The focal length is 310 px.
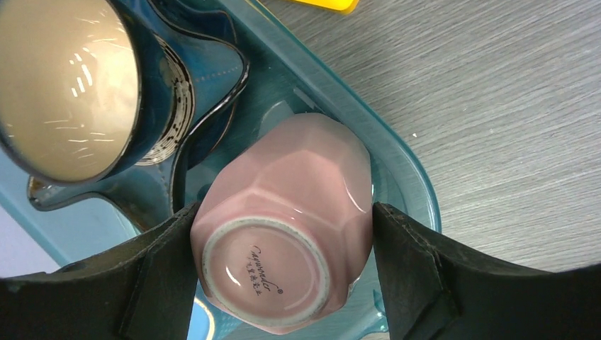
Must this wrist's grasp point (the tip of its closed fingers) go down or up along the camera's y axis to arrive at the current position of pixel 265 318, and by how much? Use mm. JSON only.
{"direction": "down", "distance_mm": 37}

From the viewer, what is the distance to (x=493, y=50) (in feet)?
0.644

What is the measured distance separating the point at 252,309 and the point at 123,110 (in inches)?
5.08

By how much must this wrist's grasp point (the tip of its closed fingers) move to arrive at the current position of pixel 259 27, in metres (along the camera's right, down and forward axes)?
(-0.018, -0.092, 0.008)

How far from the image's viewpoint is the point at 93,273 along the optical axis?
6.4 cm

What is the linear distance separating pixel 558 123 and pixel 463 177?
0.065 metres

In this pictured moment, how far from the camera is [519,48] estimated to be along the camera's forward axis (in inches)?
7.56

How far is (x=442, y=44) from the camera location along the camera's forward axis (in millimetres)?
204

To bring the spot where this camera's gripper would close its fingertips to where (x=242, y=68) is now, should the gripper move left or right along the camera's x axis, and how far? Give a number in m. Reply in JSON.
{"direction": "left", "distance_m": 0.032}

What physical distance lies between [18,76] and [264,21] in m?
0.160

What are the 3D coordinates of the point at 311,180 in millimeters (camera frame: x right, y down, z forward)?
(4, 4, 114)

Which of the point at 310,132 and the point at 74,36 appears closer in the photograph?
the point at 310,132

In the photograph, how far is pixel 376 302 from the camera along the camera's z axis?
17.4 cm

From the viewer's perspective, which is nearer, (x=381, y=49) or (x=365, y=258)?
(x=365, y=258)

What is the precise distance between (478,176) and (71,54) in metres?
0.271

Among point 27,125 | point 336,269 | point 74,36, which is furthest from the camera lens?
point 27,125

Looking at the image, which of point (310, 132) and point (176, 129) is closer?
point (310, 132)

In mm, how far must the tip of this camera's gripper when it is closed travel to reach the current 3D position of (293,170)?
39

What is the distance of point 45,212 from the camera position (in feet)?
0.832

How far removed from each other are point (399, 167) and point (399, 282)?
0.203 feet

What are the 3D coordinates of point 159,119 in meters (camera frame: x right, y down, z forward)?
(-0.088, -0.032, 0.190)

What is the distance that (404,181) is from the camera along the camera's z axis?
0.497ft

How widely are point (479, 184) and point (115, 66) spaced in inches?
9.62

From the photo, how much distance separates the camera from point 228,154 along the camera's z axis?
0.271 meters

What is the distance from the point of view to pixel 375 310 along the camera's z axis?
174 mm

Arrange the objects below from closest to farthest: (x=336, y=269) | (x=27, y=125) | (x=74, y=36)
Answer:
1. (x=336, y=269)
2. (x=74, y=36)
3. (x=27, y=125)

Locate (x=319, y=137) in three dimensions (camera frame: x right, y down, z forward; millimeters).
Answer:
(8, -15, 139)
